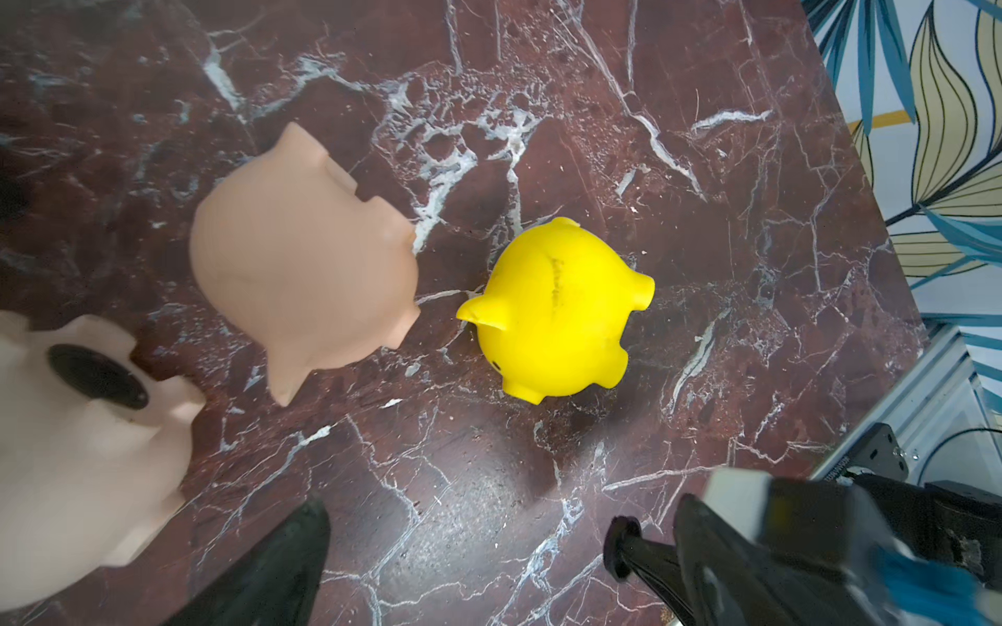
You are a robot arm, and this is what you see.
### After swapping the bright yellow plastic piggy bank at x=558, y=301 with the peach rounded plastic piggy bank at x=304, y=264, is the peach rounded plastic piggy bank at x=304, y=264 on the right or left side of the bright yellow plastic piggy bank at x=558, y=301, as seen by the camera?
right

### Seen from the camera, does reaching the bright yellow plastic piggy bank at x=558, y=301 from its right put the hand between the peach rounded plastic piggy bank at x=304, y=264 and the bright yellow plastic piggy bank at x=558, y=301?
no

